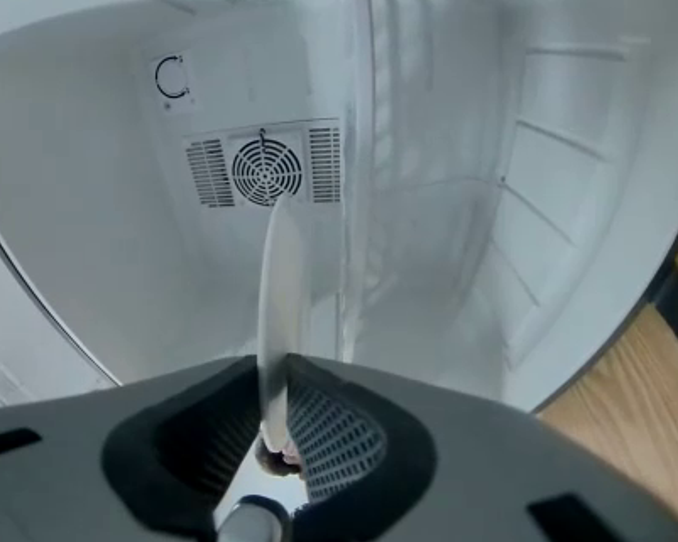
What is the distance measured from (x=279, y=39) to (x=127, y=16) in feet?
0.441

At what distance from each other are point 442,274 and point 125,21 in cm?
45.0

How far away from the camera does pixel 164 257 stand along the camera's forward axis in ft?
0.875

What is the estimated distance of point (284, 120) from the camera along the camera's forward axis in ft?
0.745

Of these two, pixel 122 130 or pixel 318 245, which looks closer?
pixel 122 130

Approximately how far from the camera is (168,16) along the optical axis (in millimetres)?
116

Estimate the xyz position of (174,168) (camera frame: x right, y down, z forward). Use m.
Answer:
(-0.194, -0.123, 0.247)

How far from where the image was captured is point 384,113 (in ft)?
0.756

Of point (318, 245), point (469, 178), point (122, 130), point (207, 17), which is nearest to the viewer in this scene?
point (207, 17)

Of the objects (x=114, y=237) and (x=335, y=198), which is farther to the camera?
(x=335, y=198)

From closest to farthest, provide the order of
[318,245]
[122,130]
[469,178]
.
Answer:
[122,130], [469,178], [318,245]

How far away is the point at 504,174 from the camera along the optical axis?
24.8 cm

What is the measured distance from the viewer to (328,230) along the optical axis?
1.038ft

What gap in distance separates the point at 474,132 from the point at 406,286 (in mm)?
214

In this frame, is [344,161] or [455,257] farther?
[455,257]

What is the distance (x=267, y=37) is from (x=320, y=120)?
0.314 ft

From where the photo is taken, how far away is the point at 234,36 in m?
0.164

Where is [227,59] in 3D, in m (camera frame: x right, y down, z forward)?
(-0.098, -0.204, 0.179)

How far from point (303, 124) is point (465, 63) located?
0.175 m

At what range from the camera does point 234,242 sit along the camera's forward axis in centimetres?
32.5

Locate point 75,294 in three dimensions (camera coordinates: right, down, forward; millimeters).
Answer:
(-216, 29, 144)

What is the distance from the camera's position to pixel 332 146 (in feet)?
0.813

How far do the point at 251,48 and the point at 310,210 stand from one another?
186 mm
